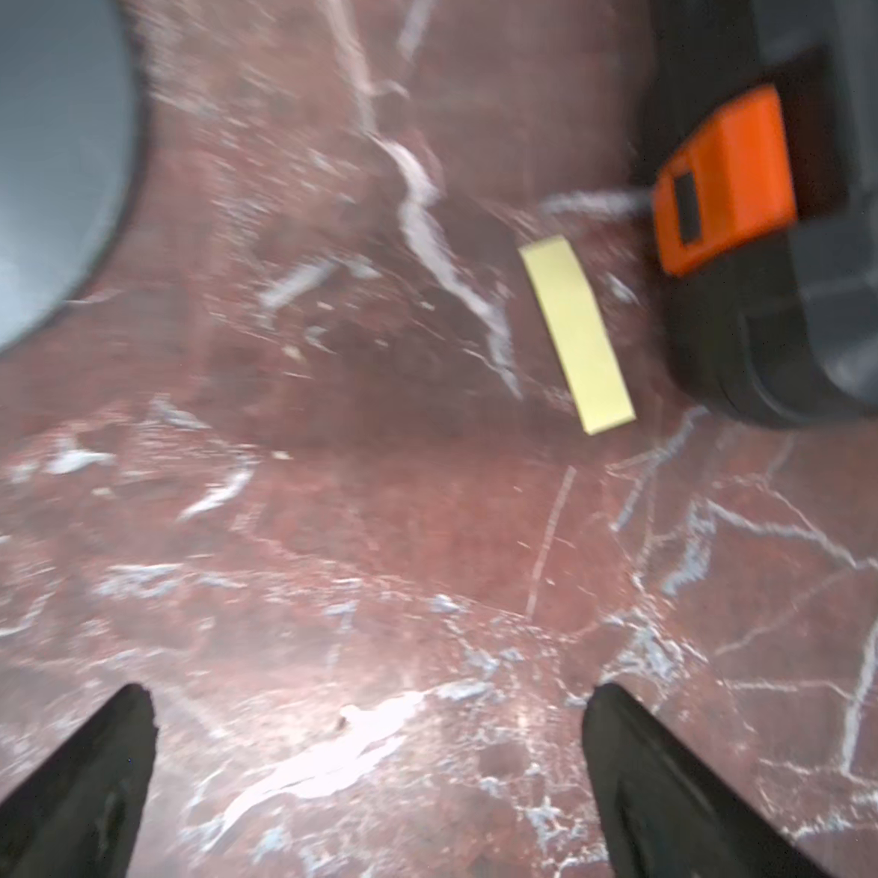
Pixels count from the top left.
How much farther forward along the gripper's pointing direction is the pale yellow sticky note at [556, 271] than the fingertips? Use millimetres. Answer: Approximately 150 mm
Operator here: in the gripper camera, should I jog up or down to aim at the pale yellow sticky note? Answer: Up
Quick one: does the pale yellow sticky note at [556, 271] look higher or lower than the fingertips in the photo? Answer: Higher
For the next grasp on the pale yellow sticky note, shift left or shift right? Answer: Right
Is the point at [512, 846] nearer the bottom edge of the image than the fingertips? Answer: Yes
